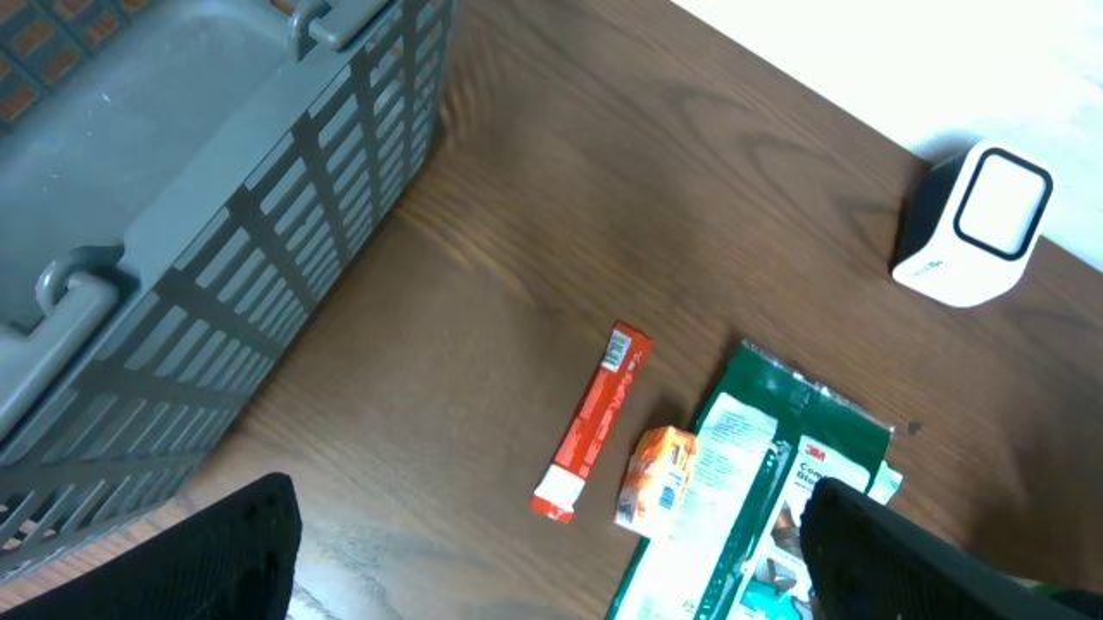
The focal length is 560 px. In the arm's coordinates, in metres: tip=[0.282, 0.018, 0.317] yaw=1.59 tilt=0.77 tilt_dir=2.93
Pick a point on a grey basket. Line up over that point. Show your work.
Grey basket: at (207, 205)
Where the gripper would land: (455, 482)
Offset right in the picture ≈ -0.102 m
Offset up in the picture ≈ 0.094 m
Picture right, in the arm's axes = (cos(yaw), sin(yaw)) = (cos(1.59), sin(1.59)) = (-0.019, 1.000)
Picture up, in the arm's axes = (-sin(yaw), cos(yaw)) = (-1.000, -0.019)
Move = offset right × picture right + offset up × picture up = -0.102 × (-0.019, 1.000) + 0.094 × (-1.000, -0.019) = (-0.092, -0.104) m
Goal = tip + move = (0.282, 0.018) + (-0.092, -0.104) = (0.190, -0.086) m
Length of the move = √((-0.092)² + (-0.104)²) = 0.139 m
Lined up before moving (within 0.02 m)? 0.139 ≥ 0.02, so no
